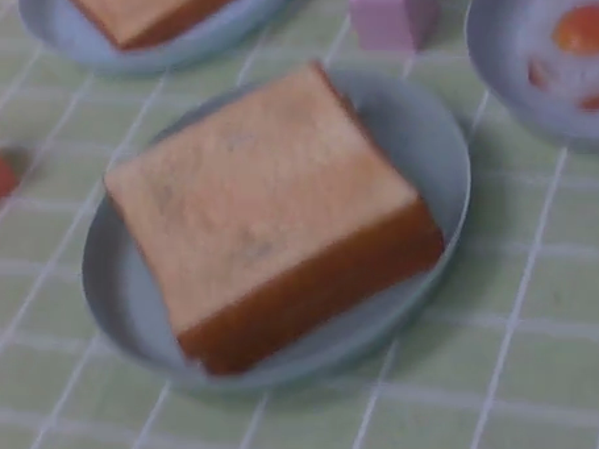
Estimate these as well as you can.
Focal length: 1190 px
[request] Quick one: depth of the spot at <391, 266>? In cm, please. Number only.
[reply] 51.1
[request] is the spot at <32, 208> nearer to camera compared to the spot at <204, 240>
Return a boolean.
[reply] false
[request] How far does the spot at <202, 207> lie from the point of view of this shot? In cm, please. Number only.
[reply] 53.6
